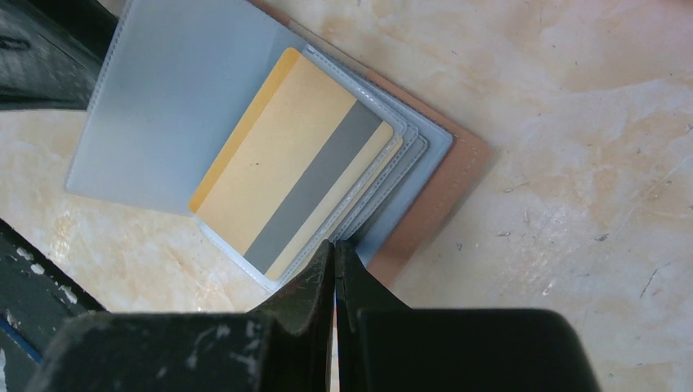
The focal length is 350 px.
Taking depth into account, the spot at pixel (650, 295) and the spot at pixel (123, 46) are 21.0 centimetres apart.
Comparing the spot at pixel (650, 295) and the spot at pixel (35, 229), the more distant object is the spot at pixel (35, 229).
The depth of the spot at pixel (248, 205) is 15.5 centimetres.
